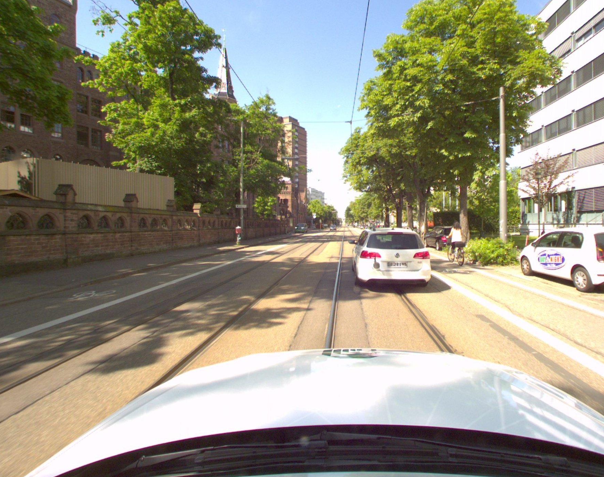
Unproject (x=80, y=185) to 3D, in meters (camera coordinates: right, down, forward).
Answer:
(-11.11, -2.75, 18.54)

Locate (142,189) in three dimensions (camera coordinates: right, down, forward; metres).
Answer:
(-9.39, -2.94, 21.37)

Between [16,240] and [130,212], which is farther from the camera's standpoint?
[130,212]

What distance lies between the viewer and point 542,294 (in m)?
6.65

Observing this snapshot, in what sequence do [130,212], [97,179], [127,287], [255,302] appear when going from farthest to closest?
[97,179] → [130,212] → [127,287] → [255,302]

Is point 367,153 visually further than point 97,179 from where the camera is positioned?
Yes

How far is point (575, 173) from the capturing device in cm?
2337

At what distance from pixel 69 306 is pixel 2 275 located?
17.3 feet

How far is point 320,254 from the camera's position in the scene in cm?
1630

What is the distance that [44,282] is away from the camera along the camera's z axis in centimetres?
987

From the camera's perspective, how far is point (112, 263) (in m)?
13.8

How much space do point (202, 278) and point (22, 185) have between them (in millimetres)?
13161

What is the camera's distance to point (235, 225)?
30654 millimetres

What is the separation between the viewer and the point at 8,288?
30.0 ft

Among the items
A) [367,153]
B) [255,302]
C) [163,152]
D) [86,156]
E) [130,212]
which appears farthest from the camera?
[86,156]

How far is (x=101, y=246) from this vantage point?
14.6 m

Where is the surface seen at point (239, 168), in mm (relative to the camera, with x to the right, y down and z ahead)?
(-6458, -7445, 36647)

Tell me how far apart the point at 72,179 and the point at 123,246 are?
17.7 ft

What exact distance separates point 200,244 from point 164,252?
200 inches

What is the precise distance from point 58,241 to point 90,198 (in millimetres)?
7224

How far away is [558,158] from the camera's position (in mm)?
25449

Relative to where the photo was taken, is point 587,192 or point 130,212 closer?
point 130,212

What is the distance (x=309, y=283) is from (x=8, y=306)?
6.22 metres
